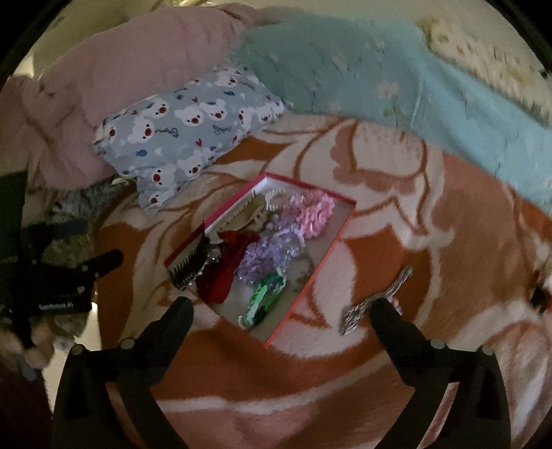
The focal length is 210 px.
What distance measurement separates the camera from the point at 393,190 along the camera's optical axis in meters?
0.404

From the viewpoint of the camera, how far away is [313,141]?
526 millimetres

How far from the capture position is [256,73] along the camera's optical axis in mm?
574

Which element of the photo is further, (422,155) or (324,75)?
(324,75)

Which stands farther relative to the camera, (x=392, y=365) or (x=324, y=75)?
(x=324, y=75)

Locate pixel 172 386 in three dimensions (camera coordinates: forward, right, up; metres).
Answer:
(0.203, -0.139, -0.193)

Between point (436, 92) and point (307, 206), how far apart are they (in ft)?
1.475

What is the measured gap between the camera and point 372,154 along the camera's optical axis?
0.467 m

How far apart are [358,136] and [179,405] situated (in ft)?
2.158

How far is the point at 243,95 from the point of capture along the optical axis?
50.4 centimetres

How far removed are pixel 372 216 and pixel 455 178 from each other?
267 millimetres

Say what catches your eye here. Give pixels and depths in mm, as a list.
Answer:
- orange-and-white flowered blanket [311, 397]: 197 mm

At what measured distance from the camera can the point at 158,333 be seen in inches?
2.89

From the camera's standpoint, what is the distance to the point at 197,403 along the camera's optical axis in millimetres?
190

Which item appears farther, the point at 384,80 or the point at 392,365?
the point at 384,80

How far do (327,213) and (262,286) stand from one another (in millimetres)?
156

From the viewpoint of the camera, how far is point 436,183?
15.37 inches

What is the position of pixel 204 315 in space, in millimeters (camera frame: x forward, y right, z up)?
(276, -106, -109)
